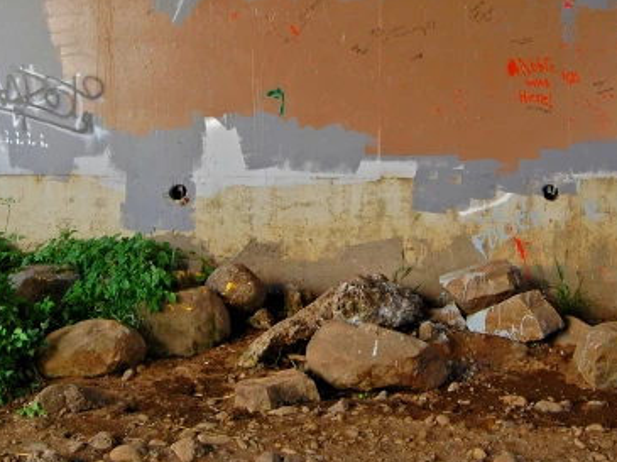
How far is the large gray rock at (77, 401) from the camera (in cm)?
431.6
